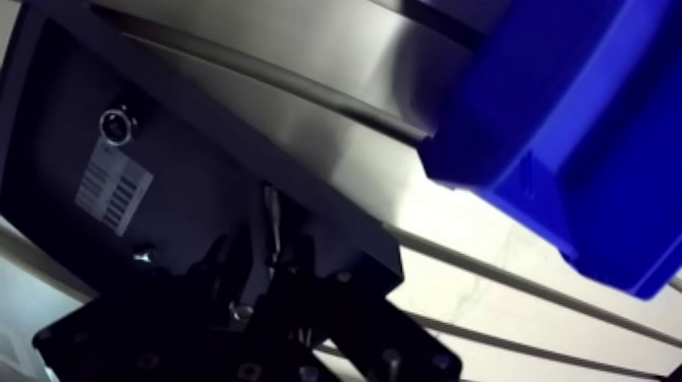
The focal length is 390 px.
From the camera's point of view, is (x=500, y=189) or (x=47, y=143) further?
(x=47, y=143)

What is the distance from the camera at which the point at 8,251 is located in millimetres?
205

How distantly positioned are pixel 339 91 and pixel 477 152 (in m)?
0.08

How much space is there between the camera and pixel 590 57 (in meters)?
0.08

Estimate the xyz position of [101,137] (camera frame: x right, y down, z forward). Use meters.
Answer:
(-0.116, -0.031, 0.165)

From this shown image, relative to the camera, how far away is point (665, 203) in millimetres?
120

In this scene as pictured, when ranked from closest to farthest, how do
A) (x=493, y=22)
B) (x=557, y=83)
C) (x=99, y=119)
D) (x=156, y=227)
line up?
1. (x=557, y=83)
2. (x=493, y=22)
3. (x=99, y=119)
4. (x=156, y=227)

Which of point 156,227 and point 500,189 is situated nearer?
point 500,189

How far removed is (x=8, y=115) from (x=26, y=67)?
29 mm

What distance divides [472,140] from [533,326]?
0.18 metres

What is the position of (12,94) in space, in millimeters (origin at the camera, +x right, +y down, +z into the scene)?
(-151, -49, 129)

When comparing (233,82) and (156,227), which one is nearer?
(233,82)

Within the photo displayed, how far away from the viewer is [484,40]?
143mm

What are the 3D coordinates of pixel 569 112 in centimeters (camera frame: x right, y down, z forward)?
(10.9, -4.2, 15.5)

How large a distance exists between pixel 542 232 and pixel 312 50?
12.4 cm

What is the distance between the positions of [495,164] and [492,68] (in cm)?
4.8

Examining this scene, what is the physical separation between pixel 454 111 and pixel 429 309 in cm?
12.6

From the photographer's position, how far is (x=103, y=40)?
0.12m

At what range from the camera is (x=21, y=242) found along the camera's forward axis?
21.2 cm

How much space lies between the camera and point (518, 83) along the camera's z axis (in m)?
0.10

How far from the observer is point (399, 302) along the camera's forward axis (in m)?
0.22

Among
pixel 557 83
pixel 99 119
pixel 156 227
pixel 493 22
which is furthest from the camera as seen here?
pixel 156 227

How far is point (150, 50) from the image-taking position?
0.486ft
